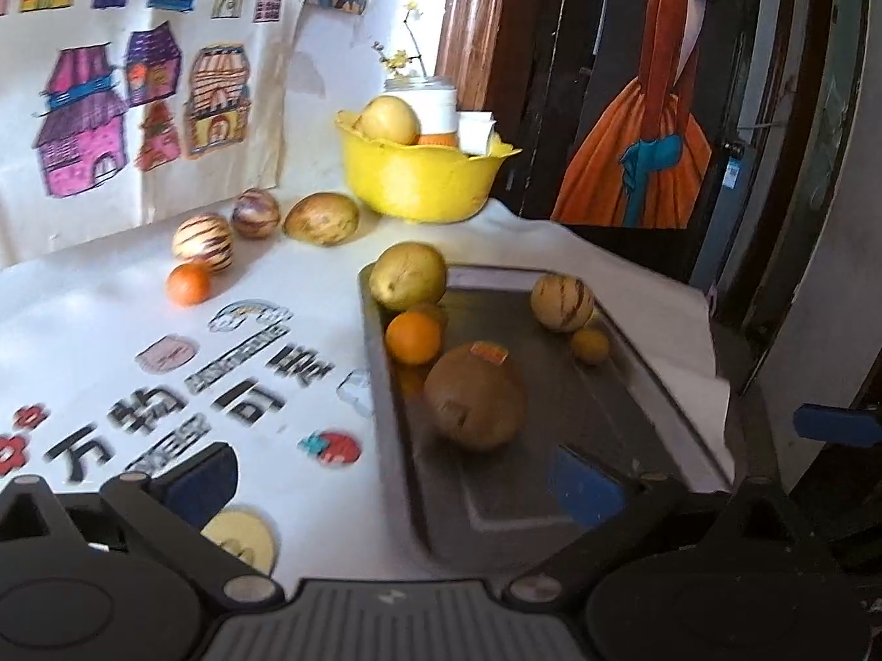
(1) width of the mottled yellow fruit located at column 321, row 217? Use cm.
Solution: Side to side, the width of the mottled yellow fruit located at column 321, row 217 is about 5.1 centimeters.
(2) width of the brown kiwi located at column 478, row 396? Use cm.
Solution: Side to side, the width of the brown kiwi located at column 478, row 396 is about 4.9 centimeters.
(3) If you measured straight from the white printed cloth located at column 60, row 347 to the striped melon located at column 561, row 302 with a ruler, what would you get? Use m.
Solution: The straight-line distance between the white printed cloth located at column 60, row 347 and the striped melon located at column 561, row 302 is 0.359 meters.
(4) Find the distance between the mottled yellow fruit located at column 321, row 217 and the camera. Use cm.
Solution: The mottled yellow fruit located at column 321, row 217 lies at roughly 43.1 centimeters from the camera.
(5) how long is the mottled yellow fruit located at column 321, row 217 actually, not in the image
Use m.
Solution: The longest visible dimension of the mottled yellow fruit located at column 321, row 217 is 0.072 meters.
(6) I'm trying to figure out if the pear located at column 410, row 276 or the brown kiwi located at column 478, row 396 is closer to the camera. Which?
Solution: Depth-wise, of the pear located at column 410, row 276 and the brown kiwi located at column 478, row 396, the nearer is the brown kiwi.
